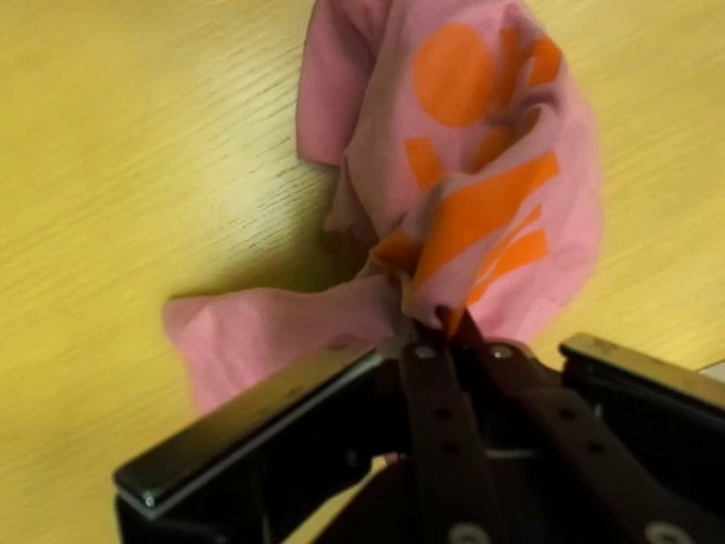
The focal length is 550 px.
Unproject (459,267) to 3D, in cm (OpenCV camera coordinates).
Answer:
(2.6, -0.1, 14.8)

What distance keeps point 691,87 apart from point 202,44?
25.5 cm

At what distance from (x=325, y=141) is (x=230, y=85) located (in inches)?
2.25

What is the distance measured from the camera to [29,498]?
32.8cm

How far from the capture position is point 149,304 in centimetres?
30.5

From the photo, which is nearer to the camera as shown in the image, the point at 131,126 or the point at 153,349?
the point at 131,126

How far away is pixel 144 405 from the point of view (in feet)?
1.046

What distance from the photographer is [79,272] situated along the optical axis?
0.298m

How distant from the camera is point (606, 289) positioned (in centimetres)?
32.0

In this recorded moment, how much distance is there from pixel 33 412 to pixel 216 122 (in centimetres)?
20.0

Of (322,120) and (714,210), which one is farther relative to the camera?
(714,210)

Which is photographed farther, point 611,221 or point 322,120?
point 611,221

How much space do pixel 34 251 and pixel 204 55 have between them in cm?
14.0

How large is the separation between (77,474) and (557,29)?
36.8cm

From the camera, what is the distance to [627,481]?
0.082 meters

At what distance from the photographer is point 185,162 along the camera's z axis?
28.9 centimetres

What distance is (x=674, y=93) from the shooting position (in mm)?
298

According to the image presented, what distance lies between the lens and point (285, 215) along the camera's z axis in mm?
299

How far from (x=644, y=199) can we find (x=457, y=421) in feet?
0.860

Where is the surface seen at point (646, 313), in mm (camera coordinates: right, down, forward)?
(162, 24, 325)

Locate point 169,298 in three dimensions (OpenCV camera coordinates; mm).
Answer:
(-108, 15, 305)
